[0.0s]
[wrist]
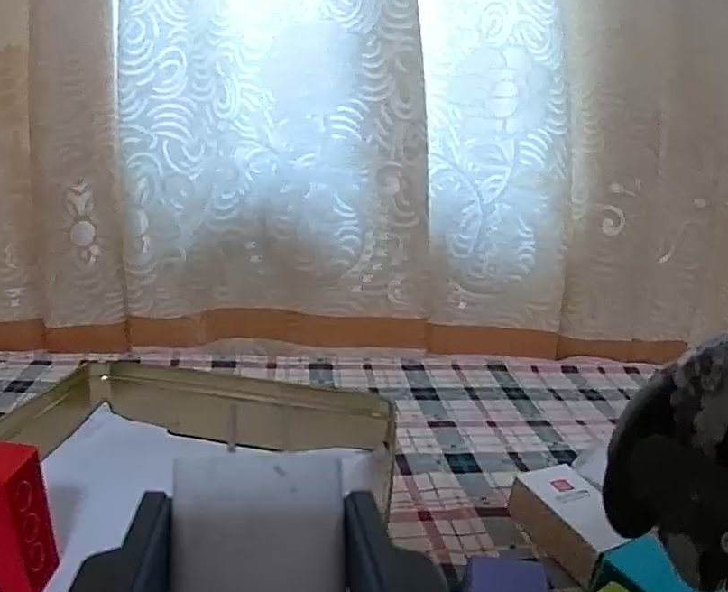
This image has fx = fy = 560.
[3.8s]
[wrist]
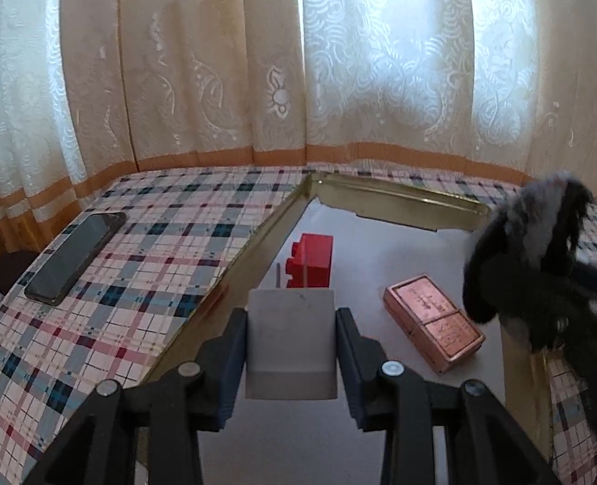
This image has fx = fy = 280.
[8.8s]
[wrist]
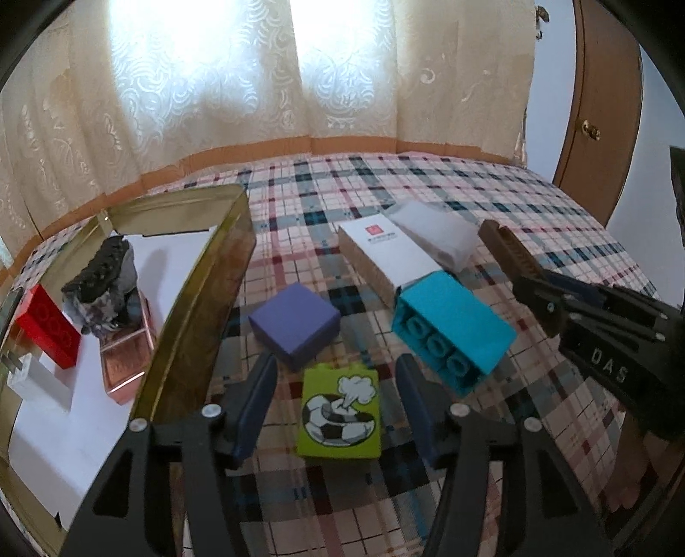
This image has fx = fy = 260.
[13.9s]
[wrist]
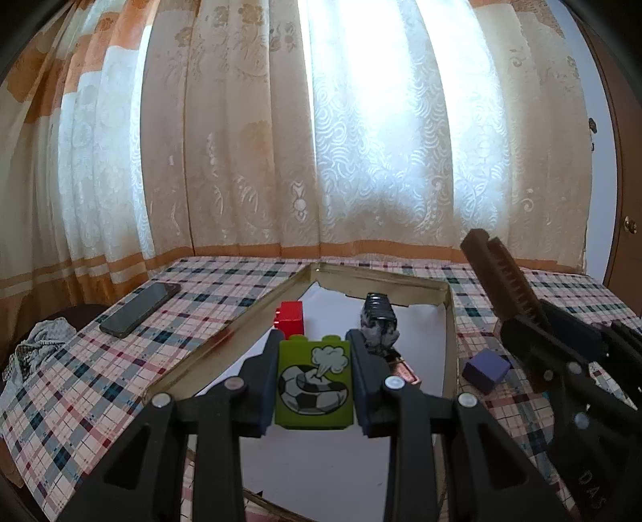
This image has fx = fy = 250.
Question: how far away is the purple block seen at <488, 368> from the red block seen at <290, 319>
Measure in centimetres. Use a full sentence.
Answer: The red block seen at <290, 319> and the purple block seen at <488, 368> sit about 19.1 centimeters from each other.

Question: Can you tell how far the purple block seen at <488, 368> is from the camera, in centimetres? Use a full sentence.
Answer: Seen from the camera, the purple block seen at <488, 368> lies at a depth of 17.6 centimeters.

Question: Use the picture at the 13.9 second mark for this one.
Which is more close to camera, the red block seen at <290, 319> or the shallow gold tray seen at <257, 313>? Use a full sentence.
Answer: Looking at the red block seen at <290, 319> and the shallow gold tray seen at <257, 313>, the camera sits closer to the red block.

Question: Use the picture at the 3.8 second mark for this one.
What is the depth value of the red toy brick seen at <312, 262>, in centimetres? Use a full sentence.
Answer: From the lens, the red toy brick seen at <312, 262> is about 14.5 centimeters away.

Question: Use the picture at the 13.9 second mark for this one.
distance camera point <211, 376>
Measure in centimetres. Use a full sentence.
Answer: Point <211, 376> is at a depth of 19.5 centimeters.

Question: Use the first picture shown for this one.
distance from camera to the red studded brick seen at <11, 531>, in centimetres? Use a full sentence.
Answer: By my estimate, the red studded brick seen at <11, 531> is 16.0 centimeters from the camera.

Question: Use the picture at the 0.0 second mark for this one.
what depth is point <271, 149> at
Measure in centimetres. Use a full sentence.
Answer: In camera coordinates, point <271, 149> has a depth of 47.9 centimeters.

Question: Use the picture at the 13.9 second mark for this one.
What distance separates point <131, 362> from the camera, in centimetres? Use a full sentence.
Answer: The camera depth at point <131, 362> is 21.6 centimeters.

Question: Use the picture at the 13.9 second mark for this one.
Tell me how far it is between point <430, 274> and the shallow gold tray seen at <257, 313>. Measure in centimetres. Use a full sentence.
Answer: In the real scene, point <430, 274> and the shallow gold tray seen at <257, 313> are separated by 32.9 centimeters, point to point.

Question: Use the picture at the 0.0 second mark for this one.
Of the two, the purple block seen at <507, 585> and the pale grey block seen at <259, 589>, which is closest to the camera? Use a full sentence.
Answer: Measured from the camera, the closer of the purple block seen at <507, 585> and the pale grey block seen at <259, 589> is the pale grey block.

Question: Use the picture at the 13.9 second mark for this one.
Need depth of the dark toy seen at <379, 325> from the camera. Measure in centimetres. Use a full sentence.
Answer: Looking through the camera, the dark toy seen at <379, 325> is about 17.8 centimeters away.

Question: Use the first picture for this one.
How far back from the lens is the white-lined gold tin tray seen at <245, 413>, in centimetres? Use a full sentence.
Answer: The distance between the lens and the white-lined gold tin tray seen at <245, 413> is 32.2 centimeters.

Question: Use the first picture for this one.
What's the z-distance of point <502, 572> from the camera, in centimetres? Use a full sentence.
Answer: The range from the camera to point <502, 572> is 21.5 centimeters.

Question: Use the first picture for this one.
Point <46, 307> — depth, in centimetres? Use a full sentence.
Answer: The distance from the camera to point <46, 307> is 44.8 centimeters.

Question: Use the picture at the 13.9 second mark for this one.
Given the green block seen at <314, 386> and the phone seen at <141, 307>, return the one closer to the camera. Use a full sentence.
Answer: The green block seen at <314, 386> and the phone seen at <141, 307> differ in depth, and the closer of them is the green block.

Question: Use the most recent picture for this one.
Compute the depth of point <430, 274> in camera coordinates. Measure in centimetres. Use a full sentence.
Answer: The range from the camera to point <430, 274> is 42.3 centimeters.

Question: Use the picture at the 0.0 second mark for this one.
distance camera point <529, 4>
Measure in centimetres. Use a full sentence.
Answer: The z-distance from the camera to point <529, 4> is 43.7 centimeters.

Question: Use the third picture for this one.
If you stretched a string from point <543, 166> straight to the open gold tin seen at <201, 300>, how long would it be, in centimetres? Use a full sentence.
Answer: Point <543, 166> and the open gold tin seen at <201, 300> sit about 74.3 centimeters from each other.

